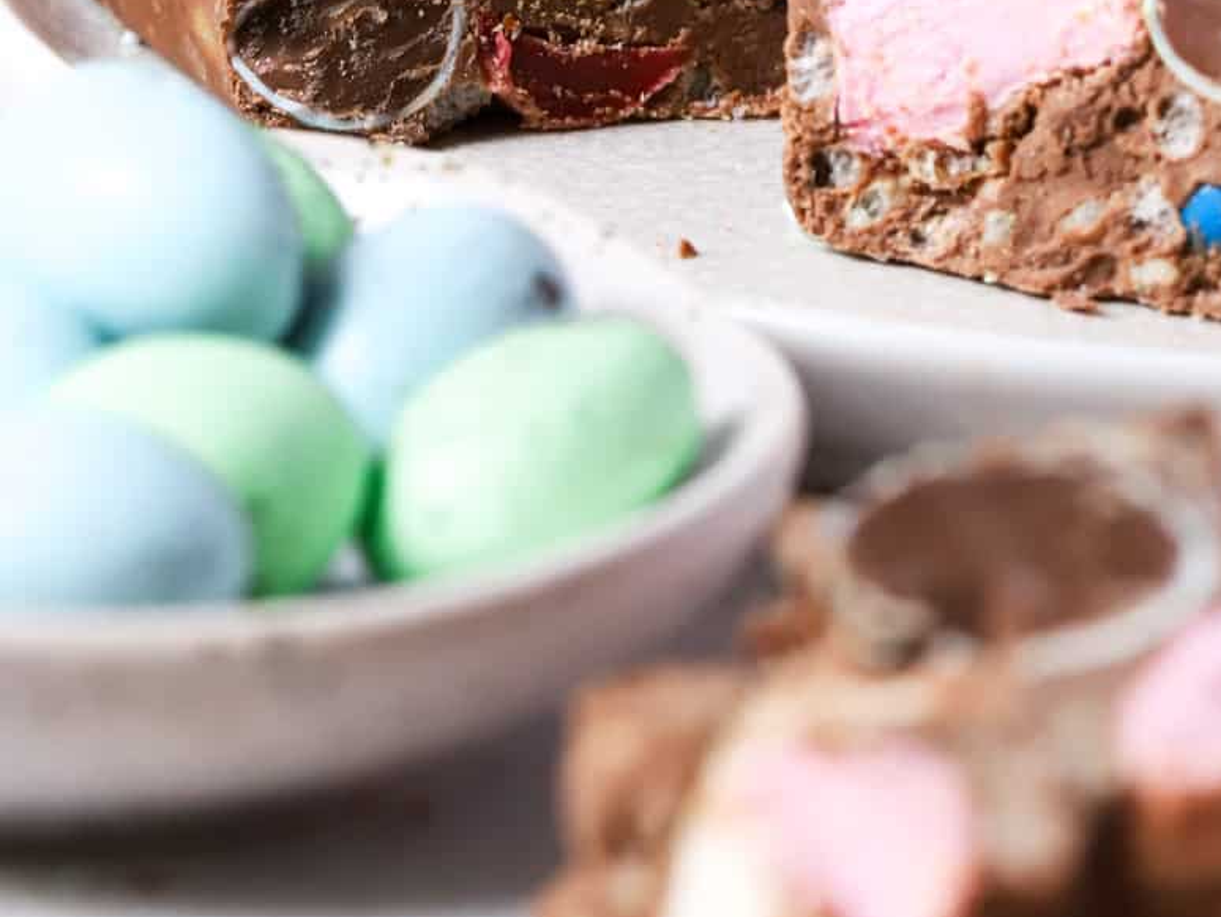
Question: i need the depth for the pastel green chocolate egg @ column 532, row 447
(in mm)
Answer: 375 mm.

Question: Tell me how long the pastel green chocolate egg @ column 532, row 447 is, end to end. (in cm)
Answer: 2.5 cm.

